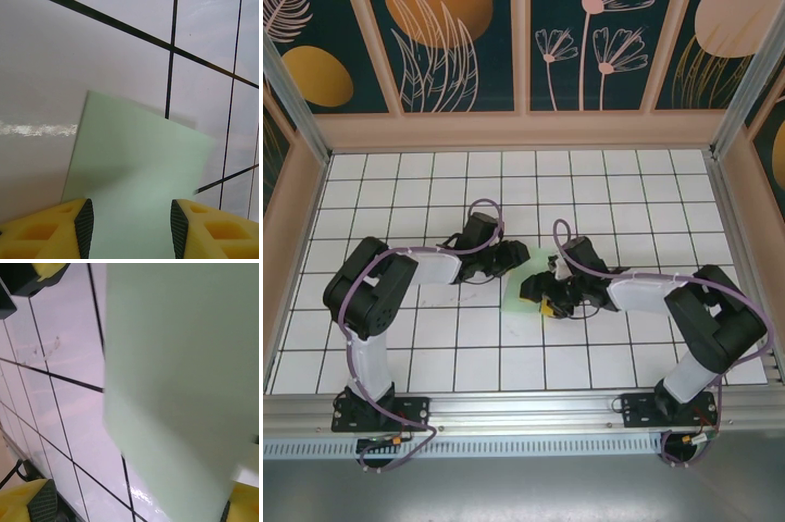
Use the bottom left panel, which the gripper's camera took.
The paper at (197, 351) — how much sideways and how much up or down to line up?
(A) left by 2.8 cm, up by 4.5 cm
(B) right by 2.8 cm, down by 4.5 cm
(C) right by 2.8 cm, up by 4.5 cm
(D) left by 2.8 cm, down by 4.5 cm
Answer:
C
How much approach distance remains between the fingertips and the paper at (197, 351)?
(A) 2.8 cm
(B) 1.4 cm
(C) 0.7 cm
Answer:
A
